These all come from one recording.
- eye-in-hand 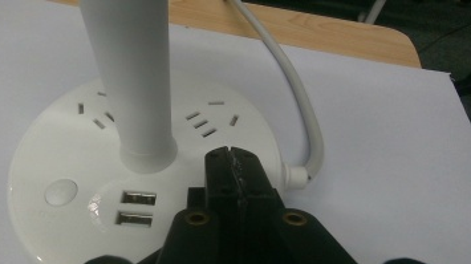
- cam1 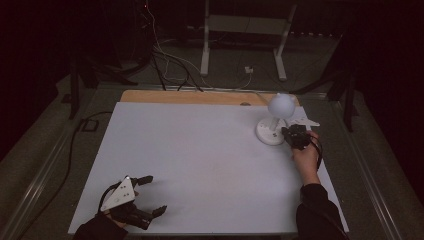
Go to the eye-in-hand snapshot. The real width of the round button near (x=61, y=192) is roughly 0.013 meters.
